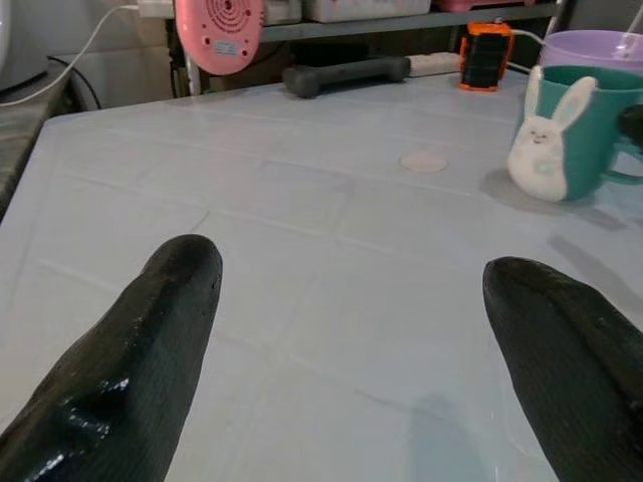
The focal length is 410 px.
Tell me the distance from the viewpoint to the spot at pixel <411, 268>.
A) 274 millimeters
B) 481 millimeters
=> A) 274 millimeters
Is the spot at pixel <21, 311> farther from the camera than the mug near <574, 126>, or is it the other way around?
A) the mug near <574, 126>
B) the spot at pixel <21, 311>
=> A) the mug near <574, 126>
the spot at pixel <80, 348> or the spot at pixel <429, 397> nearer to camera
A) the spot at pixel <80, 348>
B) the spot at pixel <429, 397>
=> A) the spot at pixel <80, 348>
